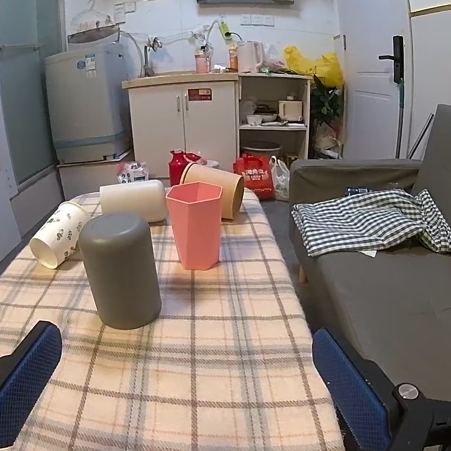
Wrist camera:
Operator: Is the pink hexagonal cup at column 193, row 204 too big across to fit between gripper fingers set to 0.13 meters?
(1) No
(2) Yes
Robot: (1)
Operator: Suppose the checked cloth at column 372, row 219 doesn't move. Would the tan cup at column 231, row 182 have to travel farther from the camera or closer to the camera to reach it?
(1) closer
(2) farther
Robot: (2)
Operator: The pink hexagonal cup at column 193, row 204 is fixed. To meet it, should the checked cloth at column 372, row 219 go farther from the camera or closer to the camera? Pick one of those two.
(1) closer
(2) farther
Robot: (1)
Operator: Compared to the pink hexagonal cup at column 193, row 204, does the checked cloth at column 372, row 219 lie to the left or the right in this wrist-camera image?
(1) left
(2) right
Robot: (2)
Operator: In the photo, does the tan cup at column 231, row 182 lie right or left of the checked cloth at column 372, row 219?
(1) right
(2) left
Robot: (2)
